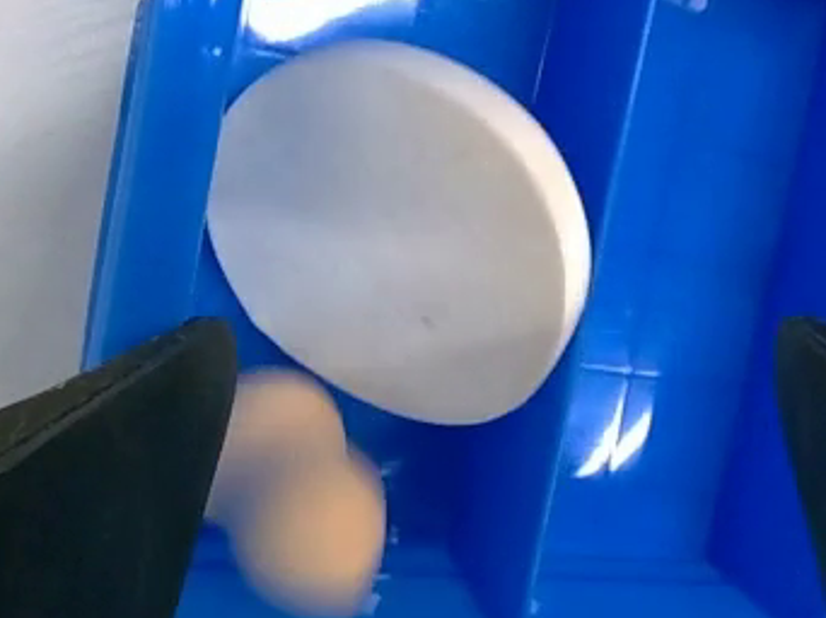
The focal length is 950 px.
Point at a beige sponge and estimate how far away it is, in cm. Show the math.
Pixel: (298, 486)
Edge pixels: (233, 537), (382, 537)
Span in pixels = 382 - 233 = 149 px
Actual span ≈ 3.1 cm
Depth = focal length × actual span / span in pixels = 950 × 3.1 / 149 = 19.8 cm
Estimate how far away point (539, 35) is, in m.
0.246
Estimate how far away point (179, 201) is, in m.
0.149
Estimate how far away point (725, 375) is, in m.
0.280
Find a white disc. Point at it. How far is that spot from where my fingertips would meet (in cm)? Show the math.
Where the fingertips would meet: pixel (496, 336), depth ≈ 14.9 cm
White disc: pixel (402, 232), depth ≈ 20.8 cm
Forward = object depth - fingertip depth = 20.8 - 14.9 = 5.9 cm
Right of the fingertips ≈ -2.3 cm
Down from the fingertips ≈ -1.6 cm
Total distance = √(forward² + right² + down²) = √(5.9² + (-2.3)² + (-1.6)²) = 6.5 cm
